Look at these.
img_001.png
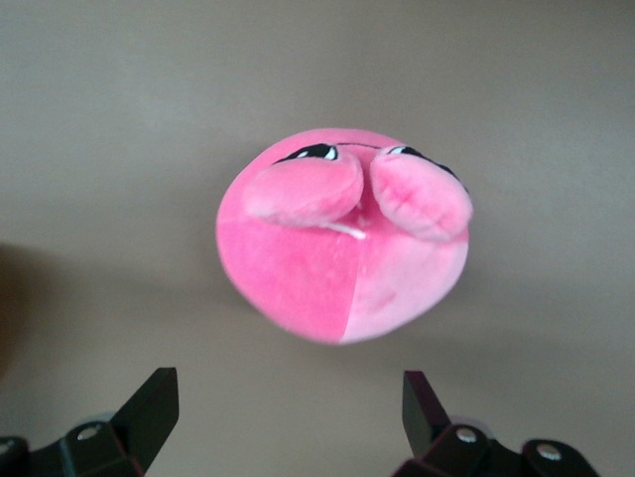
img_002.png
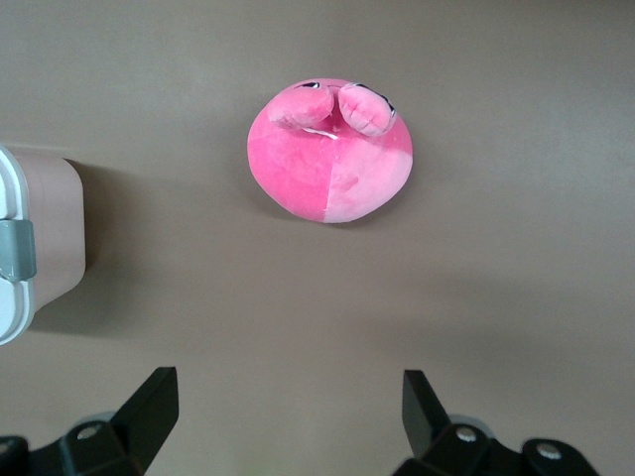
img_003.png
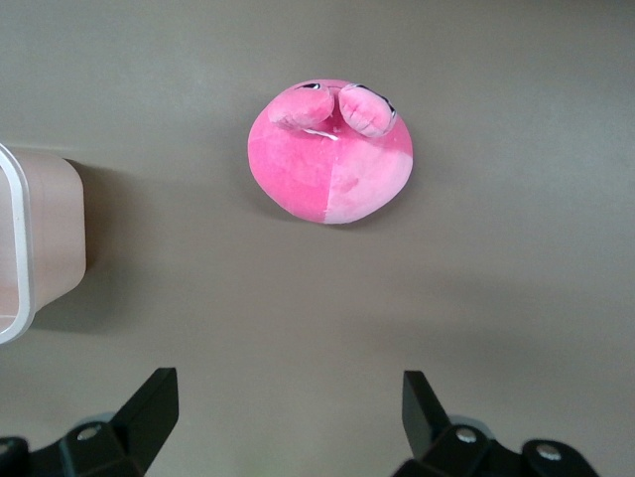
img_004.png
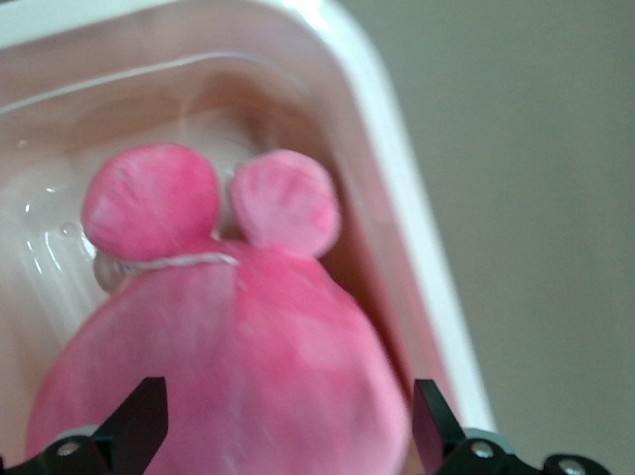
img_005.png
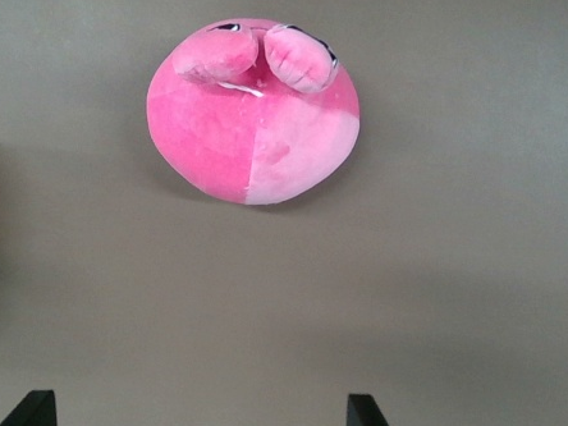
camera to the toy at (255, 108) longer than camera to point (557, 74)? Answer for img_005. No
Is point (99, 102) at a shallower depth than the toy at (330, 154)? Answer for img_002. No
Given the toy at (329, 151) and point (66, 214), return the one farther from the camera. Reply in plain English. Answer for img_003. It would be point (66, 214).
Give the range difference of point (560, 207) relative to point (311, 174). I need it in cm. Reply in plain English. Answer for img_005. About 11.1 centimetres further away.
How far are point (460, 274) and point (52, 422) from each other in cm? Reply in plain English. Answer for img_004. That's roughly 26.6 centimetres.
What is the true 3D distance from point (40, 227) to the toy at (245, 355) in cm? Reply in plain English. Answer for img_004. My estimate is 17.3 centimetres.
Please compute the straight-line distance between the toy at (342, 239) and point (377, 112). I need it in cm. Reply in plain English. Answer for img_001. Just about 16.8 centimetres.
